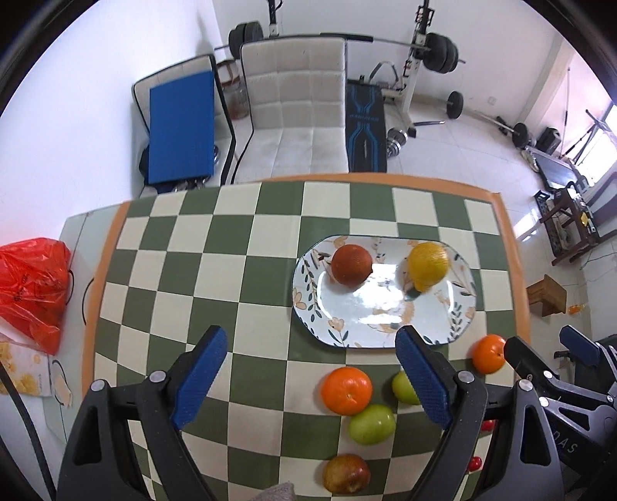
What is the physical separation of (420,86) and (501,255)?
2106 millimetres

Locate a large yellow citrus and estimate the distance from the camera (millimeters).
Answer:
(428, 265), 286 millimeters

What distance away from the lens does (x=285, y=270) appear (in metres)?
0.355

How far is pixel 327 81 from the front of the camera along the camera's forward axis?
2.343 feet

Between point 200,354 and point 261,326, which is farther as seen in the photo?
point 261,326

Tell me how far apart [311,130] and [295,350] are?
35.57 inches

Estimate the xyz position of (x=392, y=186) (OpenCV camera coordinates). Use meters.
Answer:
(0.153, -0.141, 0.407)

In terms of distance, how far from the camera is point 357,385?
0.820 ft

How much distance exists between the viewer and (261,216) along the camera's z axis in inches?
15.39

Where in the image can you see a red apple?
[346, 478]

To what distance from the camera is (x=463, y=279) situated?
1.039ft

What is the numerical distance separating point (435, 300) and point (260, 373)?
0.914ft

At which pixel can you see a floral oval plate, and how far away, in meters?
(385, 315), 0.317 meters

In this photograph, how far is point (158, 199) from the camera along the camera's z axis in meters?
0.422

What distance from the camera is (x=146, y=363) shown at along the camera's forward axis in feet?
0.990

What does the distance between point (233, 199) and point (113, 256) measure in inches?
11.93

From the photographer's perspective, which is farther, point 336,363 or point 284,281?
point 284,281

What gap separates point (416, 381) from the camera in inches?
3.36

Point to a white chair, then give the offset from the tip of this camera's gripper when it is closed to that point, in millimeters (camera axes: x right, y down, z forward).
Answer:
[297, 103], offset (-53, -682, 683)

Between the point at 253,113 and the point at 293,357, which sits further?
the point at 253,113

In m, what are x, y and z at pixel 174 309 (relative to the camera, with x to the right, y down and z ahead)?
(-0.221, 0.078, 0.336)

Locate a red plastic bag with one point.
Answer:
(32, 289)
